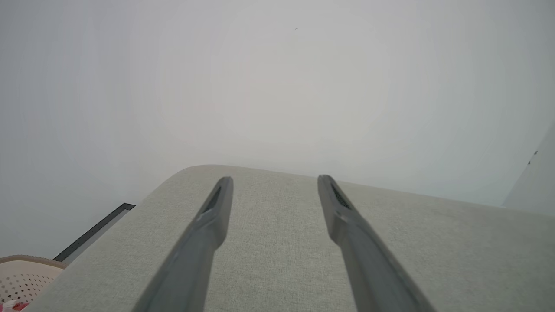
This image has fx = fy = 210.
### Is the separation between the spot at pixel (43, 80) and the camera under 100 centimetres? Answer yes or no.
yes

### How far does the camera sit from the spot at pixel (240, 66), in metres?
0.606 metres from the camera.

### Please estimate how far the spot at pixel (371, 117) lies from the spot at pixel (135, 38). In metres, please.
That's roughly 0.727 metres.

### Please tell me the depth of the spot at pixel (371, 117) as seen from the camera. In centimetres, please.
That's 63.1 centimetres.

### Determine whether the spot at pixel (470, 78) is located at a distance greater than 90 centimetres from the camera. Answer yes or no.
no

